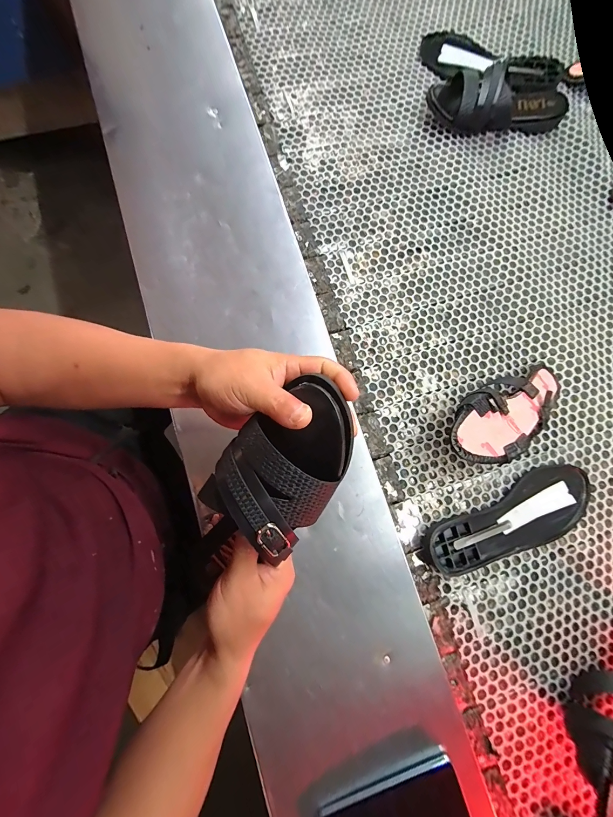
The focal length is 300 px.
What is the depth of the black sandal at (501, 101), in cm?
52.0
